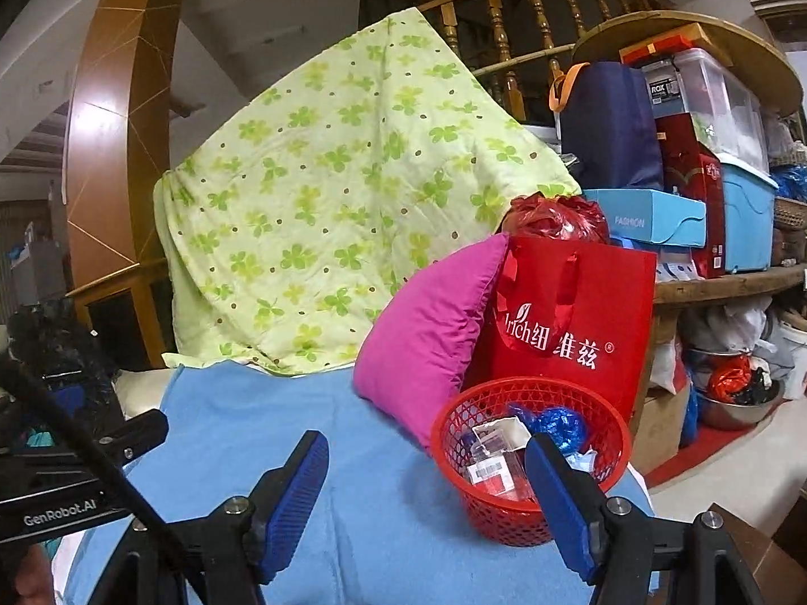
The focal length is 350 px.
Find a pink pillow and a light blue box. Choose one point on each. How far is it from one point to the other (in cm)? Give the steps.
Pink pillow: pixel (413, 361), depth ~ 60.0 cm
Light blue box: pixel (658, 217), depth ~ 54.9 cm
Gap in the image plane ~ 56.6 cm
Depth gap = 60.0 - 54.9 = 5.1 cm
Total distance = sqrt(gap in the image plane**2 + depth gap**2) = sqrt(56.6**2 + 5.1**2) = 56.8 cm
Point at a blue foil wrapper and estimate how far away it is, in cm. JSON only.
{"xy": [557, 422], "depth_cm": 41.8}
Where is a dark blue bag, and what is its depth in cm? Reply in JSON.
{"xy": [608, 125], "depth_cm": 61.1}
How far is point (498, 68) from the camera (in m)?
1.145
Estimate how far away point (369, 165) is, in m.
1.152
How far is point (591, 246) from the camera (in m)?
0.423
